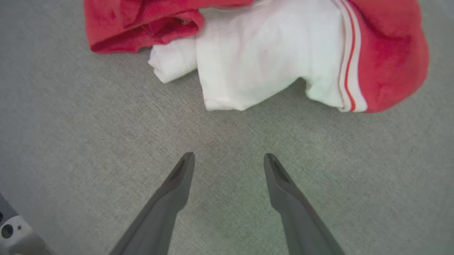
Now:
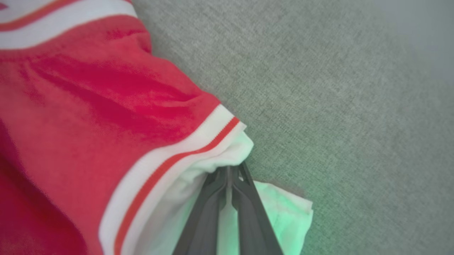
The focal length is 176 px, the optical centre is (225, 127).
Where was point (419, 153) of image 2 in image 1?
out of view
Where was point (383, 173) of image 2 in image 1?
out of view
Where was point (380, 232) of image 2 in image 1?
out of view
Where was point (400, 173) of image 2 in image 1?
out of view
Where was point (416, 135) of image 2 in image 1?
out of view
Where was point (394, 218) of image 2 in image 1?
out of view
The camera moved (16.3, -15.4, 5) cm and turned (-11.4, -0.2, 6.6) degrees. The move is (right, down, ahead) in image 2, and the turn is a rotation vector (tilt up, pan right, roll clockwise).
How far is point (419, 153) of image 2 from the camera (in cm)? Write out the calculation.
Same point in image 1: out of view, so can't triangulate
Estimated depth ≈ 11.6 cm
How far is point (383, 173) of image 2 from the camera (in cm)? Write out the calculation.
Same point in image 1: out of view, so can't triangulate
Estimated depth ≈ 11.0 cm
